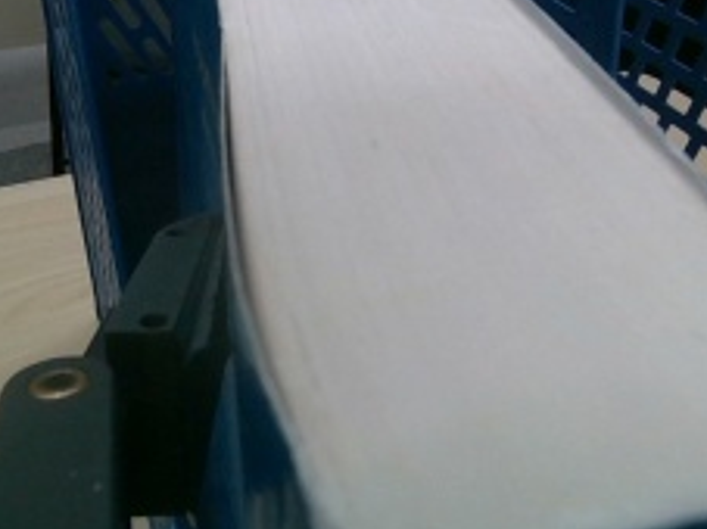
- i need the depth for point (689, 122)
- Estimated at 29.8 centimeters.
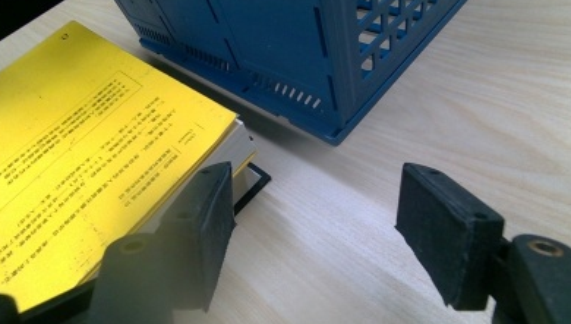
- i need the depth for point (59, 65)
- Estimated at 21.6 centimeters.
